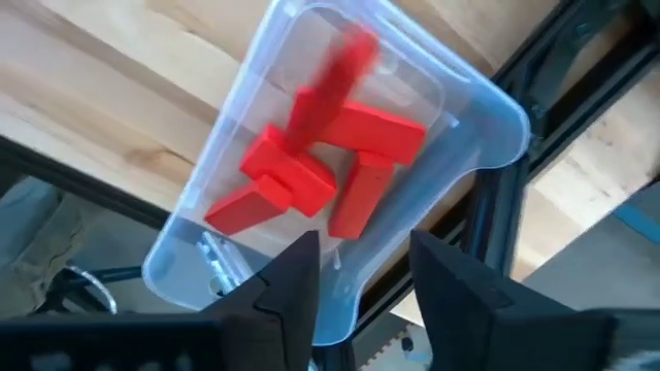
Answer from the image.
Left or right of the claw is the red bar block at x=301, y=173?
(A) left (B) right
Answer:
A
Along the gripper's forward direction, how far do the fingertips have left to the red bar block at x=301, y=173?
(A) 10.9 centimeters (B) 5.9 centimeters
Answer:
A
